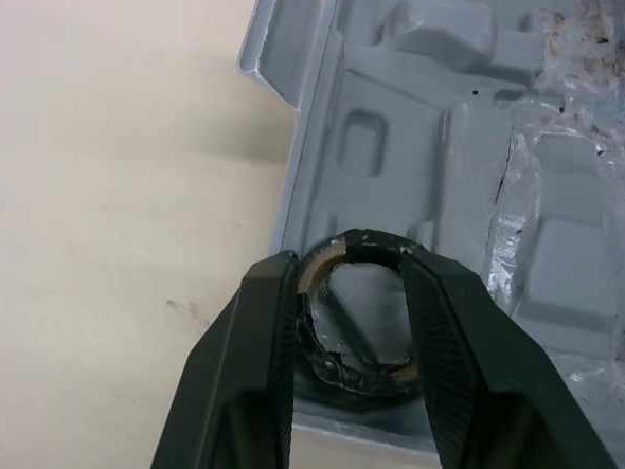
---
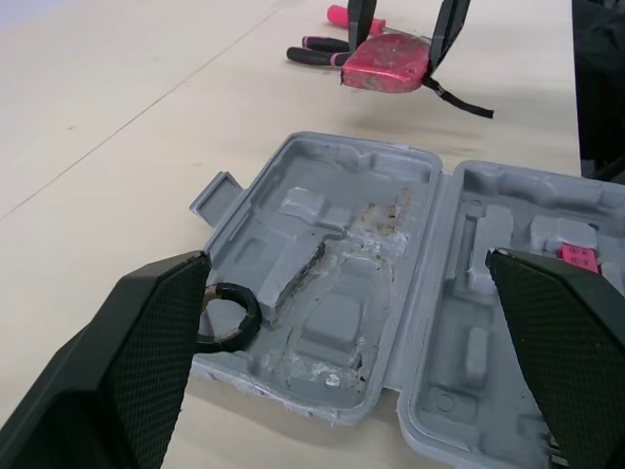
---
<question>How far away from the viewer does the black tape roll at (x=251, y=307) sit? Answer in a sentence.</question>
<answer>The z-distance from the camera to the black tape roll at (x=251, y=307) is 22.4 centimetres.</answer>
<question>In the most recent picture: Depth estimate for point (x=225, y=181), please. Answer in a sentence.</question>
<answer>The z-distance from the camera to point (x=225, y=181) is 27.4 centimetres.</answer>
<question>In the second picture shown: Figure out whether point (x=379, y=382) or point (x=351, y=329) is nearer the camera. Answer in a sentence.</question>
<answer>Weighing point (x=351, y=329) against point (x=379, y=382) for camera distance, the nearer is point (x=379, y=382).</answer>
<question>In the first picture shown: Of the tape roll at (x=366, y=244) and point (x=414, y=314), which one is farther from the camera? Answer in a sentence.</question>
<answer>When point (x=414, y=314) and the tape roll at (x=366, y=244) are compared by camera distance, the farther is the tape roll at (x=366, y=244).</answer>
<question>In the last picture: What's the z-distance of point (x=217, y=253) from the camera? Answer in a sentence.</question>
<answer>The z-distance from the camera to point (x=217, y=253) is 25.0 centimetres.</answer>
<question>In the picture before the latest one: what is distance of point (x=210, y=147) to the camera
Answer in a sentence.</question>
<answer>Point (x=210, y=147) is at a depth of 14.6 centimetres.</answer>
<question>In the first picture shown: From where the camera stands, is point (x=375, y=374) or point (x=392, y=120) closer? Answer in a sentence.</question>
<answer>Of the two, point (x=375, y=374) and point (x=392, y=120), the one nearest the camera is point (x=375, y=374).</answer>
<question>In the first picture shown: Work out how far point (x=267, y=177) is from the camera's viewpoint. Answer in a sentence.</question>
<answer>The z-distance from the camera to point (x=267, y=177) is 14.2 centimetres.</answer>
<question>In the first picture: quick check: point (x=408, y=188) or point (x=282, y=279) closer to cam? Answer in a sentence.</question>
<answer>Of point (x=408, y=188) and point (x=282, y=279), the one in front from the camera's view is point (x=282, y=279).</answer>
